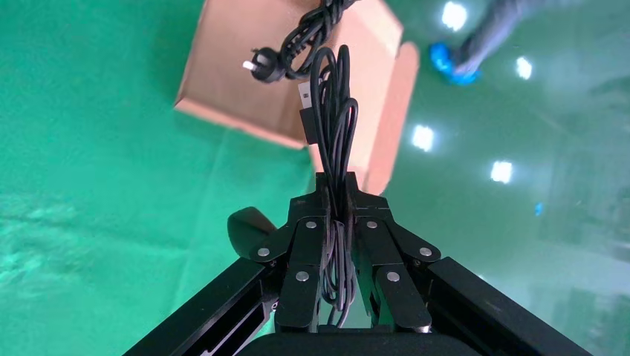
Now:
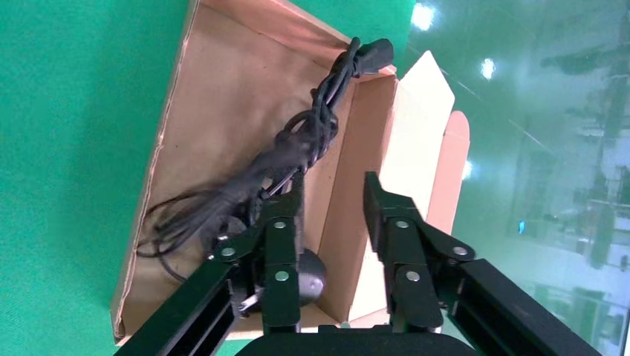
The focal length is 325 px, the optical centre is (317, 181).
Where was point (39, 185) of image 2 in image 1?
[142, 37]
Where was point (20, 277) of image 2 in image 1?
[132, 80]
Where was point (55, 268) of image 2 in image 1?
[147, 80]
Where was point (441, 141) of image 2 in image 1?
[390, 60]
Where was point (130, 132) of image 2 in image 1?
[183, 18]
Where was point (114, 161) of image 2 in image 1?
[175, 32]
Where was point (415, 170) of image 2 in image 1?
[364, 73]
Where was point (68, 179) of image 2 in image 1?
[154, 37]
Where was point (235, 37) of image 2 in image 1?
out of view
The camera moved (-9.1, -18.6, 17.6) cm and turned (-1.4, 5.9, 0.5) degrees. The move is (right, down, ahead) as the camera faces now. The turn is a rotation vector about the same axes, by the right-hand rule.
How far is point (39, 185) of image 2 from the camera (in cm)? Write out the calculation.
In image 1: (142, 37)
Lens distortion: small
With the camera's turn undone = (142, 37) rotated by (1.4, -5.9, -0.5) degrees = (92, 19)
Disparity in y = 19 - 185 = -166 px
Pixels from centre = 19 - 181 = -162 px
Depth = (focal length · move down - pixels from centre · move ahead) / disparity = (325 · (-18.6) - (-162) · 17.6) / (-166) = (-6045 - (-2851.2)) / (-166) = -3193.8 / (-166) = 19.2 cm
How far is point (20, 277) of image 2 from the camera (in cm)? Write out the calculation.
In image 1: (132, 80)
Lens distortion: small
With the camera's turn undone = (132, 80) rotated by (1.4, -5.9, -0.5) degrees = (82, 66)
Disparity in y = 66 - 277 = -211 px
Pixels from centre = 66 - 181 = -115 px
Depth = (focal length · move down - pixels from centre · move ahead) / disparity = (325 · (-18.6) - (-115) · 17.6) / (-211) = (-6045 - (-2024)) / (-211) = -4021 / (-211) = 19.1 cm
